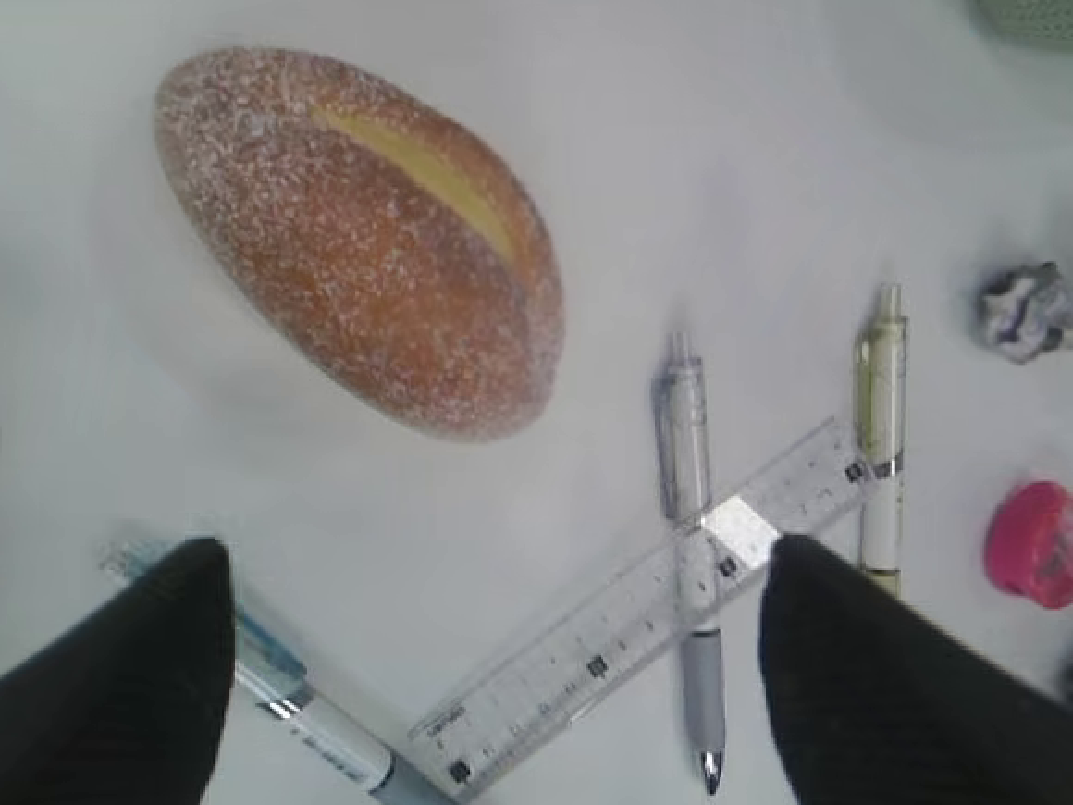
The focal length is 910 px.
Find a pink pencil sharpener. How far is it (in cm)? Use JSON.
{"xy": [1031, 543], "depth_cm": 31.8}
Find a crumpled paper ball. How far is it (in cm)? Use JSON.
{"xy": [1027, 309], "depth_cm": 31.5}
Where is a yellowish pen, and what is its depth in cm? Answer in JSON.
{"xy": [881, 430], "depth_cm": 29.6}
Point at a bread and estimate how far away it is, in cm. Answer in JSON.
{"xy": [359, 245], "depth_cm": 18.0}
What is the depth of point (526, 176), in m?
0.256
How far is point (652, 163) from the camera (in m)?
0.270
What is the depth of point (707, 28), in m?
0.272
